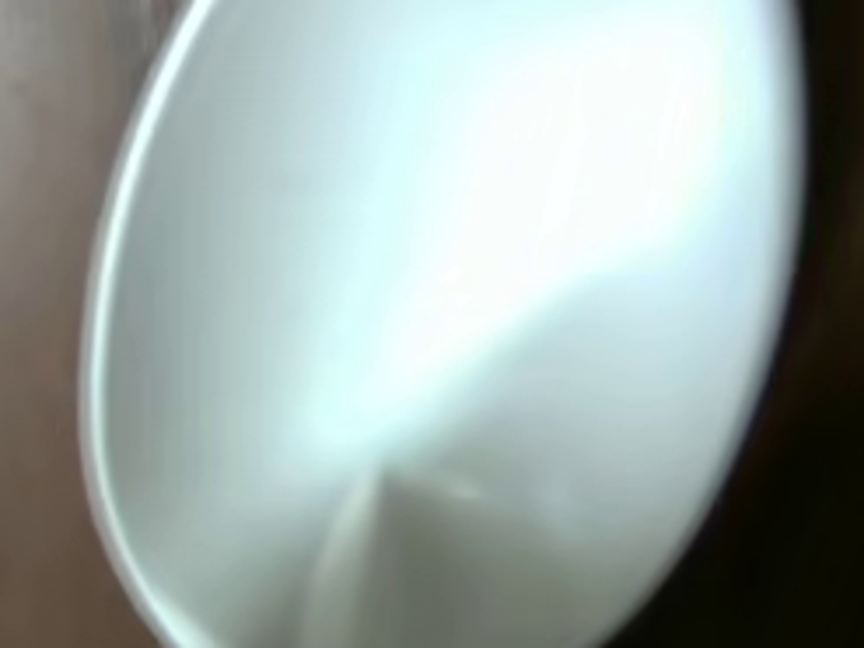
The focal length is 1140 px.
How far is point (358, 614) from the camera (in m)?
0.077
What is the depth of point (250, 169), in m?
0.067
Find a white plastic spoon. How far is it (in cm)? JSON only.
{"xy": [452, 229], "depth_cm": 6.7}
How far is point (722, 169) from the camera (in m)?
0.063
